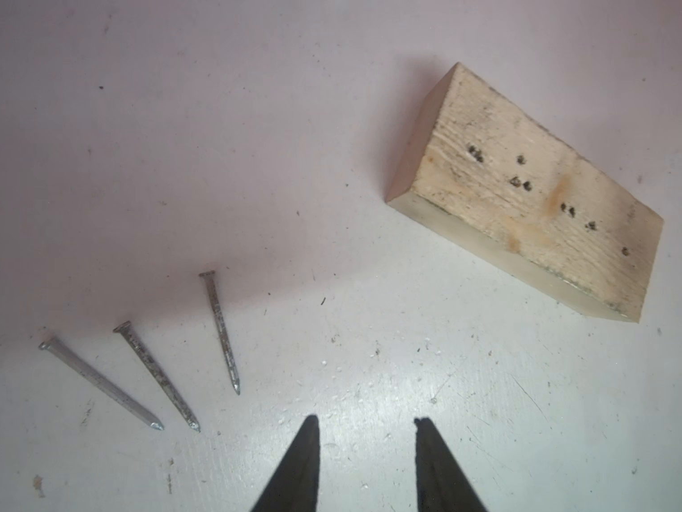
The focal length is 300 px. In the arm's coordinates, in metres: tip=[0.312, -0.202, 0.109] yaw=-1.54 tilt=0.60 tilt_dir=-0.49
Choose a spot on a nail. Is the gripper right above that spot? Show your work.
Nail: at (221, 329)
Going straight down, the gripper lands at: (314, 358)
Offset right in the picture ≈ -0.052 m
Offset up in the picture ≈ 0.020 m
Picture right, in the arm's axes = (cos(yaw), sin(yaw)) = (cos(-1.54), sin(-1.54)) = (0.031, -1.000)
Picture up, in the arm's axes = (-sin(yaw), cos(yaw)) = (1.000, 0.031)
Move = offset right × picture right + offset up × picture up = -0.052 × (0.031, -1.000) + 0.020 × (1.000, 0.031) = (0.018, 0.053) m
Goal = tip + move = (0.312, -0.202) + (0.018, 0.053) = (0.330, -0.149) m
Length of the move = √(0.018² + 0.053²) = 0.056 m
Lined up (within 0.02 m)? 0.056 ≥ 0.02, so no
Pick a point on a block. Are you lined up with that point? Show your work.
Block: at (529, 200)
Going straight down, the gripper lands at: (314, 358)
Offset right in the picture ≈ 0.127 m
Offset up in the picture ≈ 0.092 m
Picture right, in the arm's axes = (cos(yaw), sin(yaw)) = (cos(-1.54), sin(-1.54)) = (0.031, -1.000)
Picture up, in the arm's axes = (-sin(yaw), cos(yaw)) = (1.000, 0.031)
Move = offset right × picture right + offset up × picture up = 0.127 × (0.031, -1.000) + 0.092 × (1.000, 0.031) = (0.096, -0.124) m
Goal = tip + move = (0.312, -0.202) + (0.096, -0.124) = (0.408, -0.326) m
Length of the move = √(0.096² + (-0.124)²) = 0.157 m
Lined up (within 0.02 m)? 0.157 ≥ 0.02, so no
